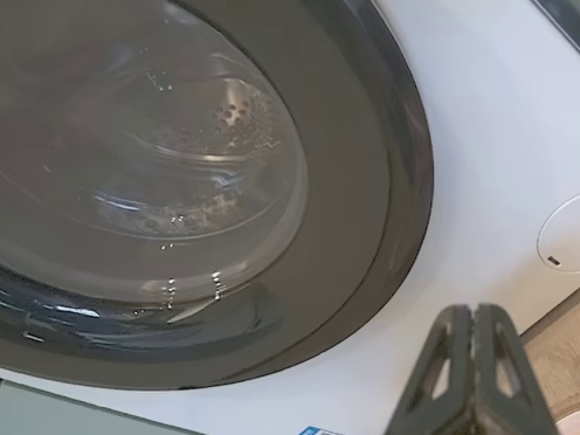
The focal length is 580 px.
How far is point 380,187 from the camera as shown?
0.47 m

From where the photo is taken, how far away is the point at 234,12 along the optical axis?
40.1 centimetres

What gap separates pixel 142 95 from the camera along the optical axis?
0.49 metres

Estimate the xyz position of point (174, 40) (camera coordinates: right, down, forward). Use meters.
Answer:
(-0.079, -0.127, 0.455)

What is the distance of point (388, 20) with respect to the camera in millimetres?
422

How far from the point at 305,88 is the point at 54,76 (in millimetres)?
185

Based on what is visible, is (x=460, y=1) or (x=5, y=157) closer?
(x=460, y=1)

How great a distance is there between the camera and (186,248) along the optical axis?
59.1 centimetres

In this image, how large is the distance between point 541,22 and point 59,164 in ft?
1.33

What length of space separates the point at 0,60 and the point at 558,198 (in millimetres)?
457

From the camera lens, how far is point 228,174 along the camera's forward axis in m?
0.54

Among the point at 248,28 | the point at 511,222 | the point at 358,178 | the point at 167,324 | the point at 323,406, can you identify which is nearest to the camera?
the point at 248,28

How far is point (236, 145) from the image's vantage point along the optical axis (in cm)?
51.5

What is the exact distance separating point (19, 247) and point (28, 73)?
0.17 m

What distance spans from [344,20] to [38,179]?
0.30 m

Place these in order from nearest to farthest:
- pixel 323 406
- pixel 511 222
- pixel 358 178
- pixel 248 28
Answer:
pixel 248 28, pixel 358 178, pixel 511 222, pixel 323 406

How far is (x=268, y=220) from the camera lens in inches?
21.67

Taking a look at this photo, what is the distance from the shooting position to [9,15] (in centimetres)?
44.3

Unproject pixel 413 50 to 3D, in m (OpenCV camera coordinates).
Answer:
(0.091, -0.128, 0.435)

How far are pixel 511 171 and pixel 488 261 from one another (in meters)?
0.11

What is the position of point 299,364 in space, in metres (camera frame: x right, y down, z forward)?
(0.012, 0.163, 0.664)

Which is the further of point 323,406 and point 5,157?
point 323,406

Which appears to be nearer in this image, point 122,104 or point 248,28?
point 248,28
